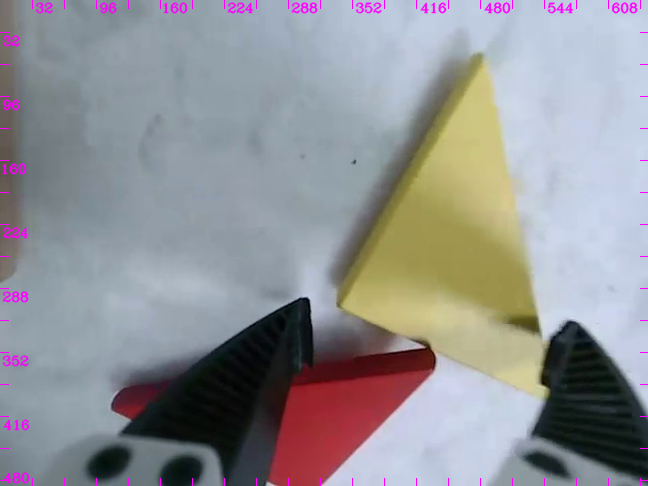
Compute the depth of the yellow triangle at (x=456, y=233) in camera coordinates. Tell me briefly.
It's roughly 11.6 centimetres from the lens.
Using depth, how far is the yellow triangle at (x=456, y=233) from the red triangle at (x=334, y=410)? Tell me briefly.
It's about 6.4 centimetres.
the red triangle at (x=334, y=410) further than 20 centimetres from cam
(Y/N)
N
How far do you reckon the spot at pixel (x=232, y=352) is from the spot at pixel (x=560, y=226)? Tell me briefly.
I get 9.1 centimetres.
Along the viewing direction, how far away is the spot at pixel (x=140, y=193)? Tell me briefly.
It's roughly 12.0 centimetres from the lens.
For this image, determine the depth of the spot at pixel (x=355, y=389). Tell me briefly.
The depth is 13.2 centimetres.
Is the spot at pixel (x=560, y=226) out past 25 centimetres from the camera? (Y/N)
N
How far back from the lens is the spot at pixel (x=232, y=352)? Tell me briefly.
10.3 centimetres, roughly.
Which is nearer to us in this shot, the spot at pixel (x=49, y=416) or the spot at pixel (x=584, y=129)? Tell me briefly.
The spot at pixel (x=584, y=129) is closer.
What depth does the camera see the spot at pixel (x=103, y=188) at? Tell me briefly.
I'd estimate 12.0 centimetres.
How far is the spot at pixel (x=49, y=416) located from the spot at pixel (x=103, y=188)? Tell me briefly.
Roughly 8.3 centimetres in a straight line.
